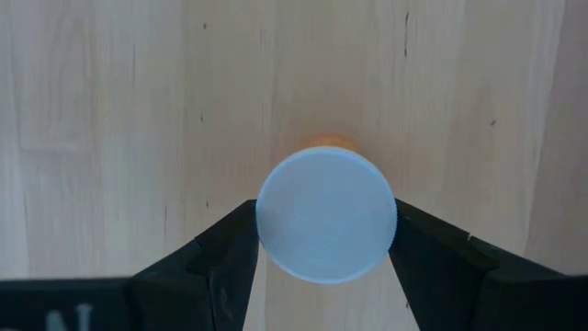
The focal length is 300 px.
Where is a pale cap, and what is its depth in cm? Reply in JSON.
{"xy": [325, 213], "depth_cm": 9.0}
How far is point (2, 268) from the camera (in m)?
0.172
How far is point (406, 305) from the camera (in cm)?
16.2
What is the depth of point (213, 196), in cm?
16.1
